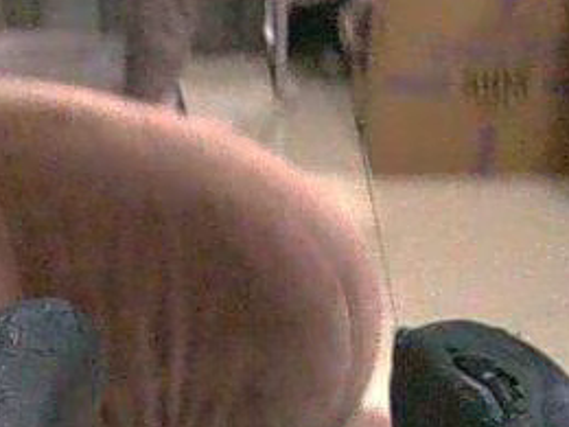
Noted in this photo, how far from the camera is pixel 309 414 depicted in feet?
2.460

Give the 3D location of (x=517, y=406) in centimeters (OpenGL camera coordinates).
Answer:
(1.9, -1.6, -7.7)

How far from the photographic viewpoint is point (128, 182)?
2.269ft

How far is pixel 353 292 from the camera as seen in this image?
756 mm

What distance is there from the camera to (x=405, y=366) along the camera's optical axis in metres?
0.094

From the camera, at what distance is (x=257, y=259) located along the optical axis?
0.708 m

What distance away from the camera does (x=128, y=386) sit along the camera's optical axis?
0.707 metres

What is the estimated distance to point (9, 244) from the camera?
0.663 meters

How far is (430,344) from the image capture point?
90 millimetres

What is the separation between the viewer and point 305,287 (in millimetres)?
720
